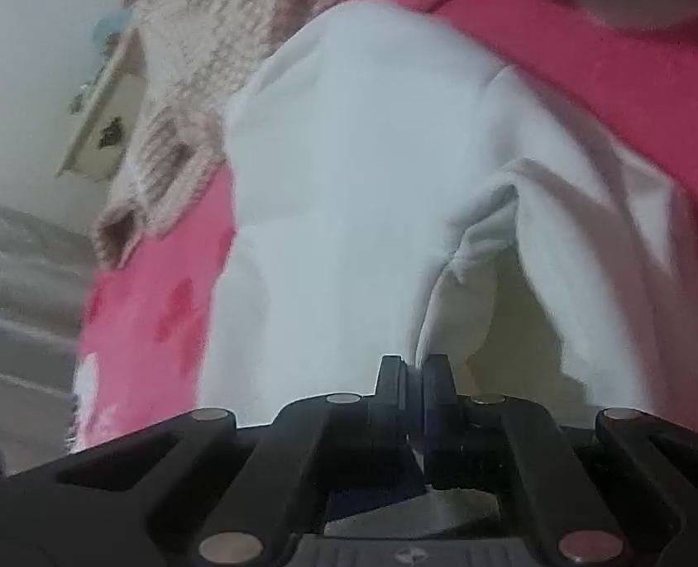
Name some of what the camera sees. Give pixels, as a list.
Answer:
- white garment [428,324]

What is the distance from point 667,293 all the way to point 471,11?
0.687 feet

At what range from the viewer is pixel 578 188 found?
0.14m

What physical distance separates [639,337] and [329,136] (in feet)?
0.66

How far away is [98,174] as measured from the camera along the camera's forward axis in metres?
1.53

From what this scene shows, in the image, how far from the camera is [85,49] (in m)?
1.54

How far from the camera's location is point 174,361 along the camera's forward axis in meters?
0.49

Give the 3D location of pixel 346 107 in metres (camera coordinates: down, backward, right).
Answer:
(-0.081, -0.277, -0.002)

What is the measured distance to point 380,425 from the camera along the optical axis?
3.58 inches

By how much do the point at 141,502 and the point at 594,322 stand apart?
90 mm

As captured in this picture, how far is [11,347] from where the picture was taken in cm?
138.1

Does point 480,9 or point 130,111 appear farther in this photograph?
point 130,111

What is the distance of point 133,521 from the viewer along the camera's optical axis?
0.06 m

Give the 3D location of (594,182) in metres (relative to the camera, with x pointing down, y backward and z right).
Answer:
(-0.024, -0.139, 0.059)

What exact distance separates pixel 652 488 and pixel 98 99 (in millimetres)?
1406

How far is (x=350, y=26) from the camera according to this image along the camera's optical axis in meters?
0.29

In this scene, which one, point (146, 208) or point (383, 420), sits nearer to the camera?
point (383, 420)

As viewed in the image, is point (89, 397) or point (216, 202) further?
point (89, 397)
